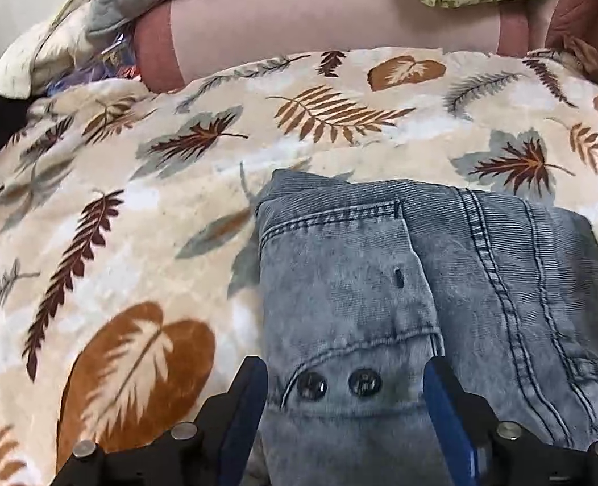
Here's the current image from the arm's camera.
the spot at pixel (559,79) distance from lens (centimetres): 48
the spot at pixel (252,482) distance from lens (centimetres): 16
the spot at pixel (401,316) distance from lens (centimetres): 17
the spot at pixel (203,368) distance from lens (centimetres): 22
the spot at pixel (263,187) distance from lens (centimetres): 34
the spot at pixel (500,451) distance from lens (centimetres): 6
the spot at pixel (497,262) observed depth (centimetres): 19
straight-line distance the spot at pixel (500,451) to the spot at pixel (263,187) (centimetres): 31
